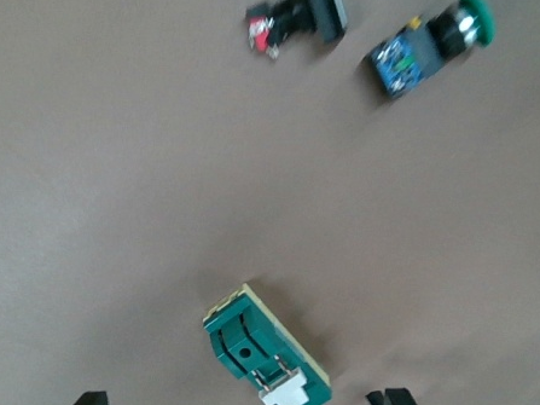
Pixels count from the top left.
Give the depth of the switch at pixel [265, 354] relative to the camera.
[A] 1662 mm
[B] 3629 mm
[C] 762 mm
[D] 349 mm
[D] 349 mm
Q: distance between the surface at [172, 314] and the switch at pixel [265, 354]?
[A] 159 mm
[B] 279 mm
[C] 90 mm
[C] 90 mm
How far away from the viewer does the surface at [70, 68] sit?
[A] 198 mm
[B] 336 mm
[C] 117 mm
[B] 336 mm
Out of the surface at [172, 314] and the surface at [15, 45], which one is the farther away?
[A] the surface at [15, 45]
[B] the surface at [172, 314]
[B] the surface at [172, 314]
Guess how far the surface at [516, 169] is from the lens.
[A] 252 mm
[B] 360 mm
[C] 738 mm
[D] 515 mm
[B] 360 mm
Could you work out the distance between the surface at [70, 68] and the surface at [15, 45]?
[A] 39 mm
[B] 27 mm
[A] 39 mm
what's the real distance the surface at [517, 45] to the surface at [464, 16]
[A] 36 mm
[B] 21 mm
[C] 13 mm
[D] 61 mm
[D] 61 mm
